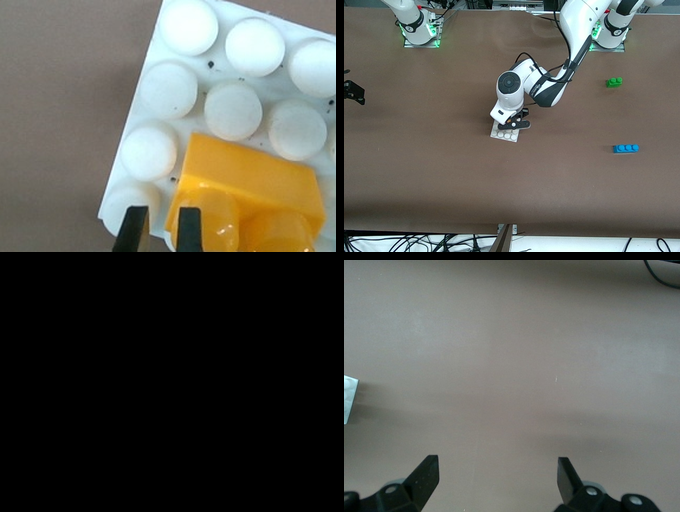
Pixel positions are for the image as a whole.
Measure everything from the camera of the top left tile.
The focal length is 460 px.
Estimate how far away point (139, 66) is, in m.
0.23
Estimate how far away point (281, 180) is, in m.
0.20
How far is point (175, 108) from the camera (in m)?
0.21
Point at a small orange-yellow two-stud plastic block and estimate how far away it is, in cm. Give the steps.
Pixel: (248, 199)
Endpoints: (176, 190), (319, 232)
Apparent span = √((319 - 176)² + (232 - 190)²) = 149 px
True span ≈ 6.2 cm
Depth = focal length · true span / apparent span = 460 · 6.2 / 149 = 19.1 cm
